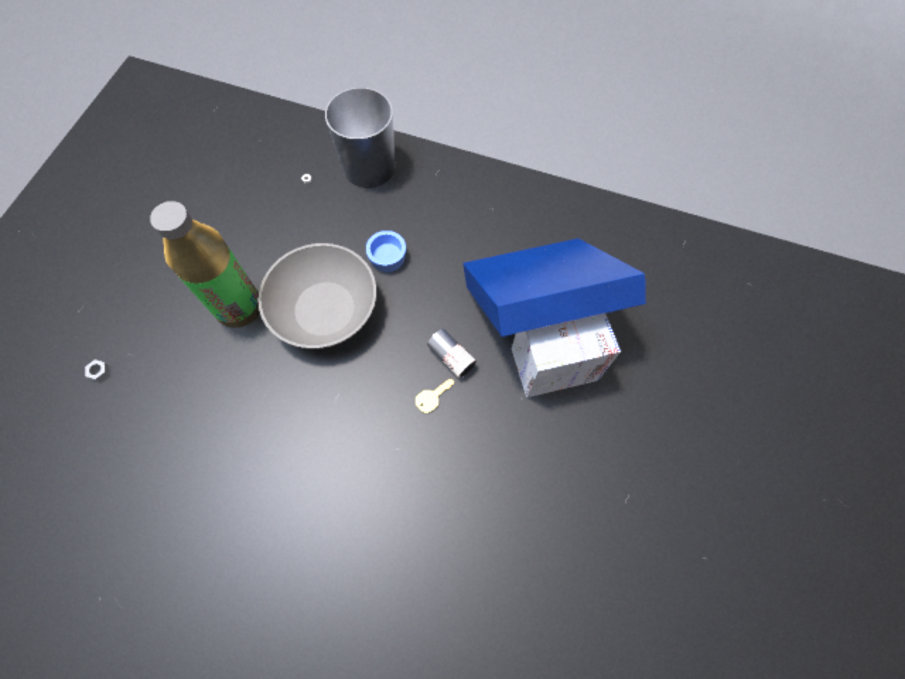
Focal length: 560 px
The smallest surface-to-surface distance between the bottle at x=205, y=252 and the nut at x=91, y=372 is 12.0 centimeters.
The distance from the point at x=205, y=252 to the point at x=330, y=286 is 15.8 centimeters.
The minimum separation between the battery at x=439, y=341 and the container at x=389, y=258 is 9.7 centimeters.
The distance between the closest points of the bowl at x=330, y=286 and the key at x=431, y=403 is 9.2 centimeters.
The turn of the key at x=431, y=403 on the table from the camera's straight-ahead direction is 49°.
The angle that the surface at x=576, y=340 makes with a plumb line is 90°.
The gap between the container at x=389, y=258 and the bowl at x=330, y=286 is 1.8 centimeters.
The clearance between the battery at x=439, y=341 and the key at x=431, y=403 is 0.7 centimeters.
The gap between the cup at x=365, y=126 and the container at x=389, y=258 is 7.8 centimeters.
